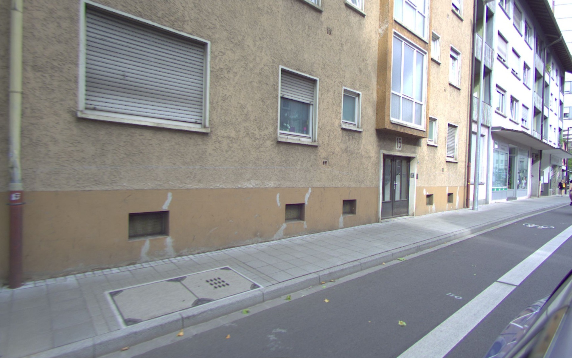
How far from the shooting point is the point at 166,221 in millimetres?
4746

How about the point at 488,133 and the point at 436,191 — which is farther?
the point at 488,133

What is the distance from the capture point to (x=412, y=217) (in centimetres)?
944

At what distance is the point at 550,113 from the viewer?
83.5ft

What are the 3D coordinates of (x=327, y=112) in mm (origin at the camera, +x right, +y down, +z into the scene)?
(1078, -1421, 6984)

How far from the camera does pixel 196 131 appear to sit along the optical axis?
4885mm

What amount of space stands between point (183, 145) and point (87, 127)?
132cm

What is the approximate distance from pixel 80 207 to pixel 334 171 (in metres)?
5.15

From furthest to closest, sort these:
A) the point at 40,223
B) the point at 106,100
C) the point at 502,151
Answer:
the point at 502,151 → the point at 106,100 → the point at 40,223

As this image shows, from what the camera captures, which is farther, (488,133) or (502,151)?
(502,151)

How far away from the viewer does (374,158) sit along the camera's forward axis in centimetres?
831

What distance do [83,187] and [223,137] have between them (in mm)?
2207

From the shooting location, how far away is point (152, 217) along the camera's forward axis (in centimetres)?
460

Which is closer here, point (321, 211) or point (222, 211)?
point (222, 211)

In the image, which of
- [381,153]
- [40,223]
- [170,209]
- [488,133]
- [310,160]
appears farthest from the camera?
[488,133]

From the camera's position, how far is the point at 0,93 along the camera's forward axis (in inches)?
132

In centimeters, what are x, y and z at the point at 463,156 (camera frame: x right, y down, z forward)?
(778, -78, 1270)

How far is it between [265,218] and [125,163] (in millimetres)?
2700

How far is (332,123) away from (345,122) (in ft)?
2.09

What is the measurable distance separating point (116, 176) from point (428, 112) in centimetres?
933

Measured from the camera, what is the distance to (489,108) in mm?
14598

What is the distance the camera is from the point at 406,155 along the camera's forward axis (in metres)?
9.74

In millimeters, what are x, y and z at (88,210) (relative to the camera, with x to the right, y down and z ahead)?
(-2599, 449, 3960)
